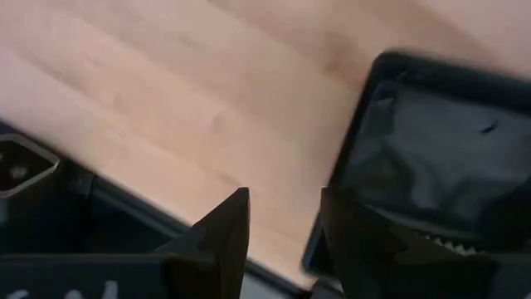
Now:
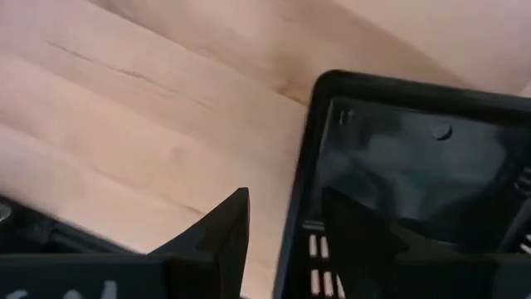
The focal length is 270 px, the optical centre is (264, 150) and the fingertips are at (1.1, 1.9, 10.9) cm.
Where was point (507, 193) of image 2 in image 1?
out of view
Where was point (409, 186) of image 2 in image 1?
[442, 177]
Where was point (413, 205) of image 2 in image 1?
[441, 197]
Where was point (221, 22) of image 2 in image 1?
out of view
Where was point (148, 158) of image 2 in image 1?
[190, 125]
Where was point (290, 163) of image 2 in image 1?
[330, 144]
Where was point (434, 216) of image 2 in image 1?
[464, 210]
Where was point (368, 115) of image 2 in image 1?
[412, 98]
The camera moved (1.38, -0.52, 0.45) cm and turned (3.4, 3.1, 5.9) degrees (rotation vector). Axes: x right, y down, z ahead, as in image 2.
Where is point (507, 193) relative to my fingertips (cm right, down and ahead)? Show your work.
Same point in image 1: out of view, so can't triangulate
Depth by eye ≈ 14.2 cm
Right of the camera ≈ 13.0 cm
Down from the camera ≈ 2.3 cm
Offset = (right, down, depth) - fingertips = (13.0, 2.3, 14.2) - (1.1, 1.9, 10.9) = (11.9, 0.4, 3.3) cm
Would closing now pinch that exact spot? no
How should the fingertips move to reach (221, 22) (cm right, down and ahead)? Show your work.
Same point in image 1: out of view, so can't triangulate
Depth by eye ≈ 13.2 cm
Right of the camera = (x - centre x) × depth / focal length = (221 - 264) × 13.2 / 270 = -2.1 cm
Down from the camera = (y - centre y) × depth / focal length = (22 - 150) × 13.2 / 270 = -6.3 cm
Offset = (right, down, depth) - fingertips = (-2.1, -6.3, 13.2) - (1.1, 1.9, 10.9) = (-3.2, -8.2, 2.3) cm
Would closing now pinch that exact spot? no
